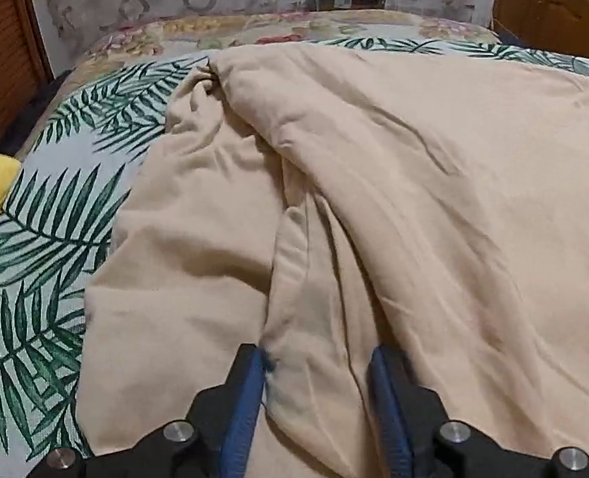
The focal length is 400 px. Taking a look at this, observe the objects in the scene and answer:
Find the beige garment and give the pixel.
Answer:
[490,226]

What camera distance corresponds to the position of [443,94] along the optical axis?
0.23 metres

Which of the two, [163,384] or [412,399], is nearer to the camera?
[412,399]

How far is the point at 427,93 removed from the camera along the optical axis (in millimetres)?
226

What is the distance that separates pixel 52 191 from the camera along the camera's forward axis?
0.621 ft

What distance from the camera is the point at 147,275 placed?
0.14m

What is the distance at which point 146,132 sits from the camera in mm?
219

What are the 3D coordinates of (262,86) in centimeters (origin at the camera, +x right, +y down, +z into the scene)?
(-1.6, -7.6, 18.8)

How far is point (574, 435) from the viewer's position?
94 millimetres

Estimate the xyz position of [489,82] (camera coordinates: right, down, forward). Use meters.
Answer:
(0.138, -0.115, 0.248)

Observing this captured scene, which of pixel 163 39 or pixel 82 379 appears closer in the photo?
pixel 82 379

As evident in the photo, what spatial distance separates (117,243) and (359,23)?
1.29 metres

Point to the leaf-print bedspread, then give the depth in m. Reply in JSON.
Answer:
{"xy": [28, 278], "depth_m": 0.150}

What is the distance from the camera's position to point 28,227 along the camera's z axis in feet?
0.56

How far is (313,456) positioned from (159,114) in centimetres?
21.4

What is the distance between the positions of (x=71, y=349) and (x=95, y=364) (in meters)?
0.02

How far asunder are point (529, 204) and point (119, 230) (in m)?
0.18

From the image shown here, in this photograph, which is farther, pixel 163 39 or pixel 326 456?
pixel 163 39

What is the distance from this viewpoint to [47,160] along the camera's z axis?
20.9 cm
